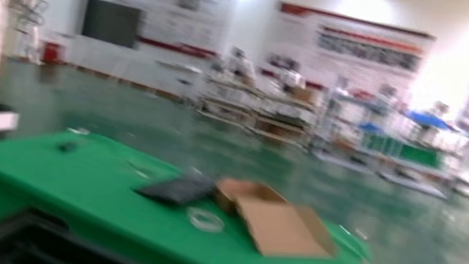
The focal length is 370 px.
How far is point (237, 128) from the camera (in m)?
7.061
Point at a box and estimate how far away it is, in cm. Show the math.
Pixel: (283, 228)
Edge pixels: (216, 195), (333, 255)
Apparent span = √((333 − 216)² + (255 − 195)²) = 131 px
True span ≈ 38.1 cm
Distance = focal length × true span ÷ apparent span = 370 × 38.1 ÷ 131 = 107.6 cm
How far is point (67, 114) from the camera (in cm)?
480.2
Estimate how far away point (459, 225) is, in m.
4.733
